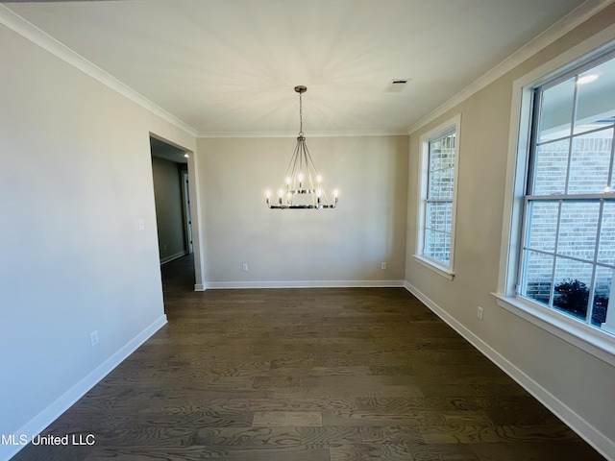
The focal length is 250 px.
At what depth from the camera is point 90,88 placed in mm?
2041

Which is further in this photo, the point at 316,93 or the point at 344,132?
the point at 344,132

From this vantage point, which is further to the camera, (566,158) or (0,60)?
(566,158)

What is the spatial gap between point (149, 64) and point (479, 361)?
385 cm

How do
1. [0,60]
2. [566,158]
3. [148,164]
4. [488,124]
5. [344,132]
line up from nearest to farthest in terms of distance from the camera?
[0,60]
[566,158]
[488,124]
[148,164]
[344,132]

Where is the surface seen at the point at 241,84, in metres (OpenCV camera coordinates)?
(-0.63, -1.40, 2.36)

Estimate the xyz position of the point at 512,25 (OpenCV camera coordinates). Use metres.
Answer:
(1.34, -1.34, 1.61)

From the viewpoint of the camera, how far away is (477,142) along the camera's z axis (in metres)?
2.46

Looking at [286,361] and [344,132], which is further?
[344,132]

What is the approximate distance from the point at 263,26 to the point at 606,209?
243 cm

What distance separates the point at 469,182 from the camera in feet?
8.52

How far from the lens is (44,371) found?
166 cm

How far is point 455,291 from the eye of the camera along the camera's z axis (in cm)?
286

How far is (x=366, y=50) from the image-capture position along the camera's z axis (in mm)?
1854

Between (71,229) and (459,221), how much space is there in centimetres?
361

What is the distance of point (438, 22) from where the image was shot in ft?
5.16

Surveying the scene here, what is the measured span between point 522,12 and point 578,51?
1.45 feet

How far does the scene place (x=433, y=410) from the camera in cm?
175

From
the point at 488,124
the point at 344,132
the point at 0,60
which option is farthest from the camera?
the point at 344,132

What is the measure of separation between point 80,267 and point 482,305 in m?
3.55

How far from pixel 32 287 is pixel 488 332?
3.62 metres

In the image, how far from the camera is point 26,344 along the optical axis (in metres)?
1.55

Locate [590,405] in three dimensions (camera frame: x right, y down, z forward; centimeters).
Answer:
(173, 107, 150)
